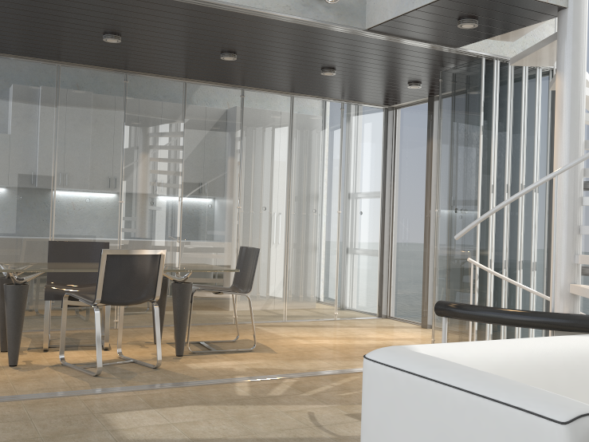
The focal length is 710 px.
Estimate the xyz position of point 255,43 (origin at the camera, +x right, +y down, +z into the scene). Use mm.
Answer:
(-337, -1531, 6091)

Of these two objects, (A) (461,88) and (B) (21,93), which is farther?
(B) (21,93)

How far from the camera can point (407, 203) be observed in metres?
8.75

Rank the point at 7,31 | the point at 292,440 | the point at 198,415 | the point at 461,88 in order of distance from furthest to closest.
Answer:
the point at 461,88 > the point at 7,31 > the point at 198,415 > the point at 292,440

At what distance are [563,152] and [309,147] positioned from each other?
13.2ft

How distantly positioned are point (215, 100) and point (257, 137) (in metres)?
0.64

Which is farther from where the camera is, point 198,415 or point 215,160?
point 215,160

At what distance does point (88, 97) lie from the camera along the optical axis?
727 centimetres

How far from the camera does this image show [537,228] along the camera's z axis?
6.50 metres

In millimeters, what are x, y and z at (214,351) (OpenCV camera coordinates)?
(-704, 1140, 6212)

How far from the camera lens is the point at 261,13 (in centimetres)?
517

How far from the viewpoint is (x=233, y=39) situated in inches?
236

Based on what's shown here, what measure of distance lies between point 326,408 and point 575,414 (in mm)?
2850

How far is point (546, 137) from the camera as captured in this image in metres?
6.58

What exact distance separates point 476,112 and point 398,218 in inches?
112

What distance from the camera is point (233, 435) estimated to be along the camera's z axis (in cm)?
381

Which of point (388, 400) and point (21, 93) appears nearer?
point (388, 400)

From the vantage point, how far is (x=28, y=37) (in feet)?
20.3

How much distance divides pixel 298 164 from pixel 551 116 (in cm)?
301

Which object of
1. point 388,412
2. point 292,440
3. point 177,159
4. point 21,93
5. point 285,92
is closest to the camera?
point 388,412

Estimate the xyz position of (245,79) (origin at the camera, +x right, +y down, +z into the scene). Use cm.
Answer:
(-52, -153, 761)

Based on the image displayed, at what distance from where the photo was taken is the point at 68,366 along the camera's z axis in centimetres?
542

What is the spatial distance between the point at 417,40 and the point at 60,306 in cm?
434
